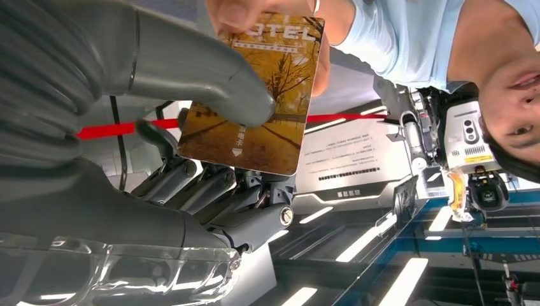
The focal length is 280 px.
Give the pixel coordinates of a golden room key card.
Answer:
[289,95]

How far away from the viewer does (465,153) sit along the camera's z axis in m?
1.449

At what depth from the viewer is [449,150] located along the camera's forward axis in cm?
150.1

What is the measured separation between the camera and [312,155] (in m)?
7.449

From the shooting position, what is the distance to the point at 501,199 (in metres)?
1.411
